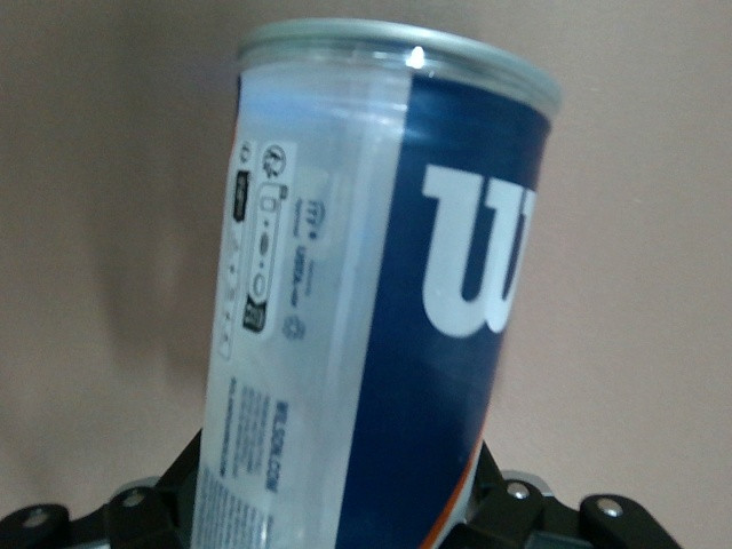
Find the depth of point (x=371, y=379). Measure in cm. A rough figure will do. 8 cm
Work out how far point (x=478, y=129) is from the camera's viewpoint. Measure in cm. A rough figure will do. 8 cm
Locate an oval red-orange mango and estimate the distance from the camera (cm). No oval red-orange mango in this image
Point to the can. (x=366, y=309)
